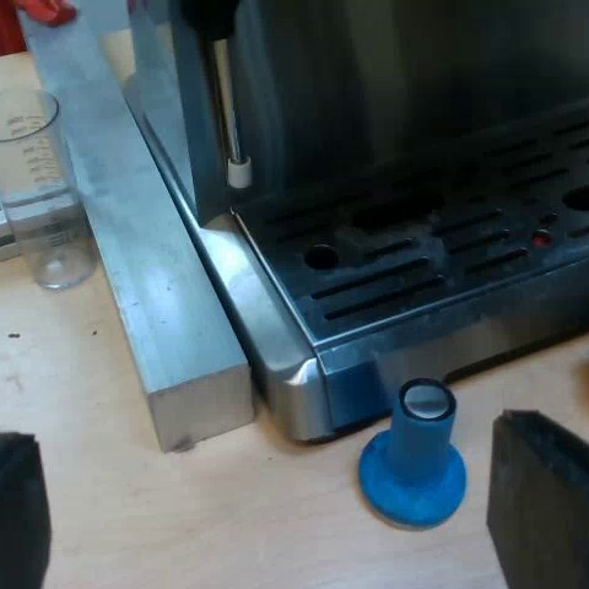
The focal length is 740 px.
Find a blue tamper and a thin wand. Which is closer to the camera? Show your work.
Blue tamper: pixel (414, 460), depth ≈ 32.8 cm
Thin wand: pixel (228, 98), depth ≈ 37.0 cm
Comparison: 32.8 < 37.0
Closer to the camera: blue tamper
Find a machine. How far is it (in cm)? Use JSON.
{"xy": [436, 147], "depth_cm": 45.1}
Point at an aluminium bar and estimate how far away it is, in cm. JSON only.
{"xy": [141, 270], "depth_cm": 40.6}
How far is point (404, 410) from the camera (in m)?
0.31
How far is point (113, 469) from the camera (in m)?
0.38
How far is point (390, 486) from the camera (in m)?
0.34
